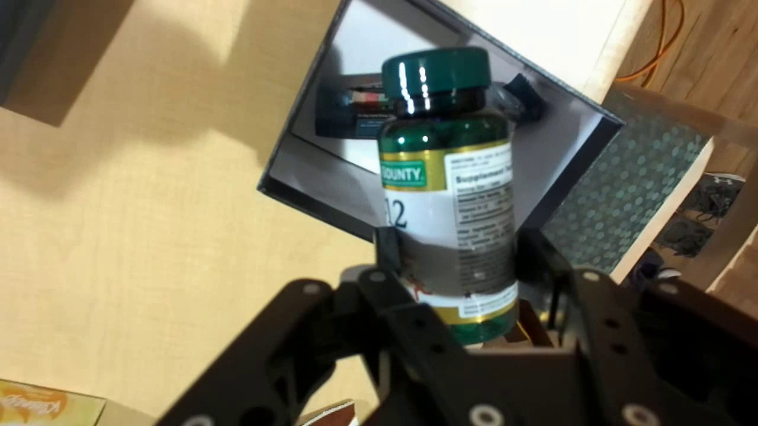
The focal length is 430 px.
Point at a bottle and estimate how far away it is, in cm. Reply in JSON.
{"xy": [443, 142], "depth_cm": 14.3}
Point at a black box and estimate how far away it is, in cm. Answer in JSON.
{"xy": [320, 178], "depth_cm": 34.4}
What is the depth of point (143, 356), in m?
0.421
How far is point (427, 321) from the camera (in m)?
0.097
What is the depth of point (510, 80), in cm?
31.6
